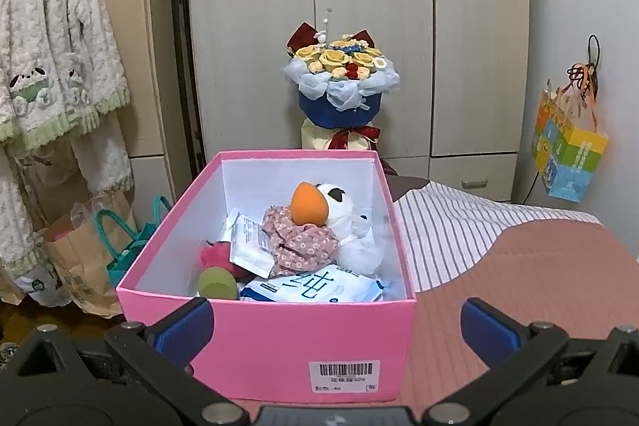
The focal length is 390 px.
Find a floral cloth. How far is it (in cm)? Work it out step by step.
Position in the image: (307, 247)
Edges: (270, 242), (333, 232)
Apparent span = √((333 - 270)² + (242 - 232)²) = 64 px
True span ≈ 6.5 cm
Depth = focal length × true span / apparent span = 390 × 6.5 / 64 = 39.6 cm
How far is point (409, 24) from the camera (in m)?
0.999
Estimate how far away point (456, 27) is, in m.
1.013
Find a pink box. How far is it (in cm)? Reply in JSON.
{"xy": [266, 350], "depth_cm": 24.3}
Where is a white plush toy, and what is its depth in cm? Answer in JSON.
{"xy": [359, 254], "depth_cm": 38.0}
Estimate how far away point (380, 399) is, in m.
0.266
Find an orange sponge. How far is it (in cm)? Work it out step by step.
Position in the image: (309, 207)
Edges: (308, 223), (310, 184)
Apparent span = √((310 - 308)² + (223 - 184)²) = 39 px
True span ≈ 4.1 cm
Depth = focal length × true span / apparent span = 390 × 4.1 / 39 = 41.0 cm
